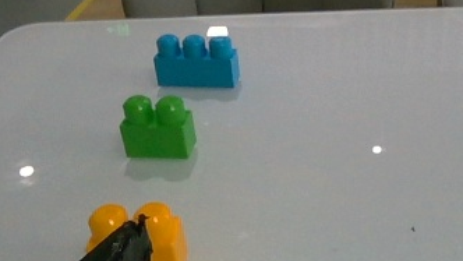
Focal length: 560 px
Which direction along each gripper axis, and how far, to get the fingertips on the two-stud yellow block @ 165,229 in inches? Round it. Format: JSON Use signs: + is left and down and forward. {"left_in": 4, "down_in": 8, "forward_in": 9}
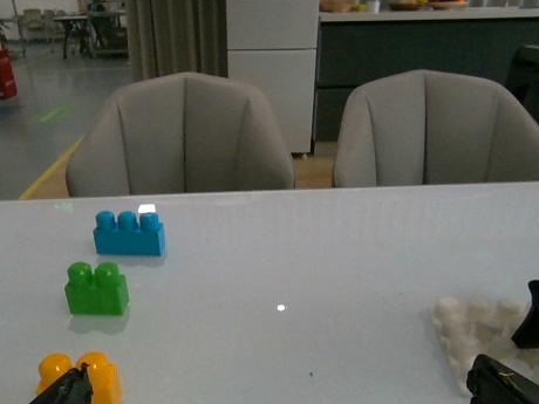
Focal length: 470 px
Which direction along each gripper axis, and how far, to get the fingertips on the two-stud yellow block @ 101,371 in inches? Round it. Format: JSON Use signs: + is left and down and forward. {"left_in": 4, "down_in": 8, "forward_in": 9}
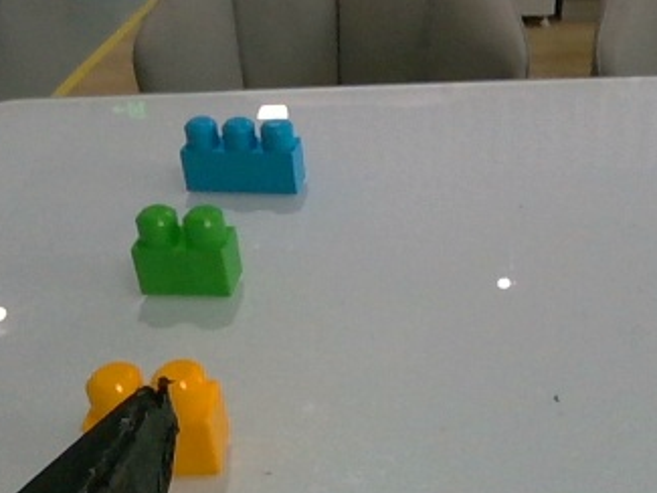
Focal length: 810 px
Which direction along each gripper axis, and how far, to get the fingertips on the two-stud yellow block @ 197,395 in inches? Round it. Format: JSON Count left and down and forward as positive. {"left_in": 4, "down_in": 8, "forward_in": 9}
